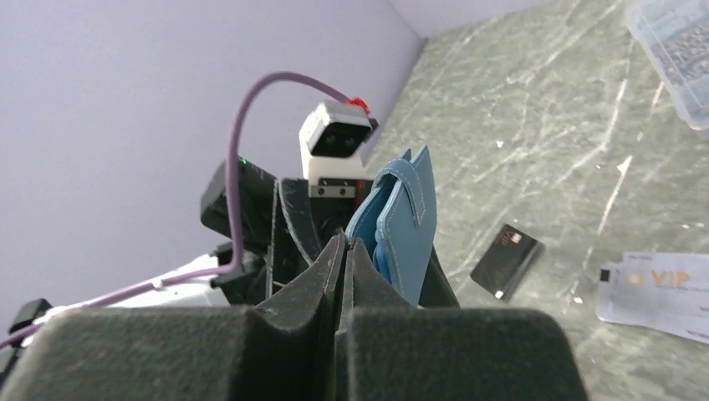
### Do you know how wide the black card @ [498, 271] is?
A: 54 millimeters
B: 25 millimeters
A

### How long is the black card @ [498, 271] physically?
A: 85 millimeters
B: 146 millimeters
A

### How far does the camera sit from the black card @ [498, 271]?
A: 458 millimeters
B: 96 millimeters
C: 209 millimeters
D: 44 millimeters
A

